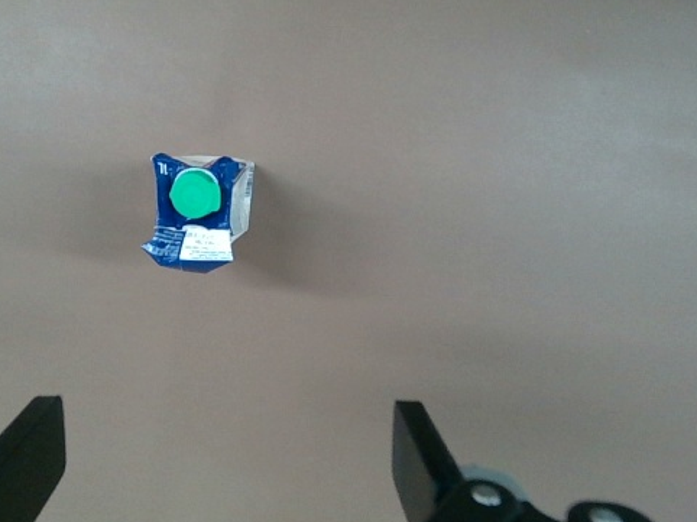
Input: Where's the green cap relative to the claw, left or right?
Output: Left.
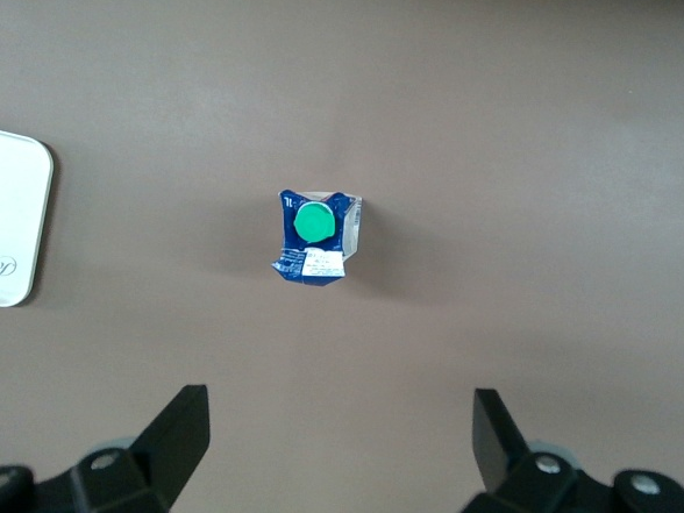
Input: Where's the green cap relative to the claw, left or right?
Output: Left.
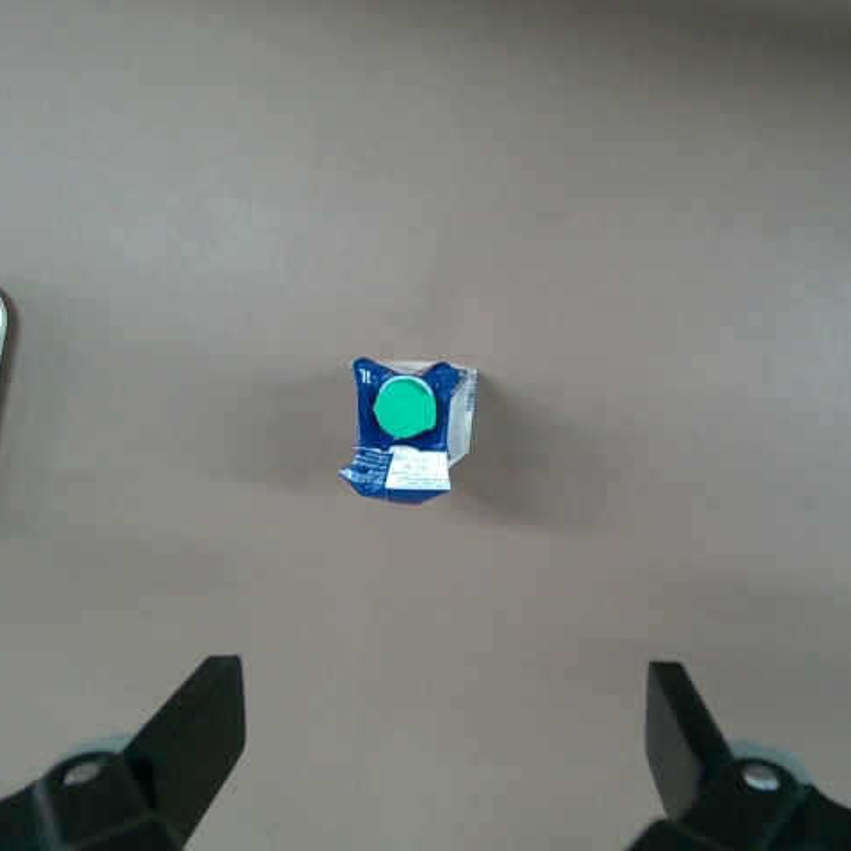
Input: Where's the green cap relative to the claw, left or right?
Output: Left.
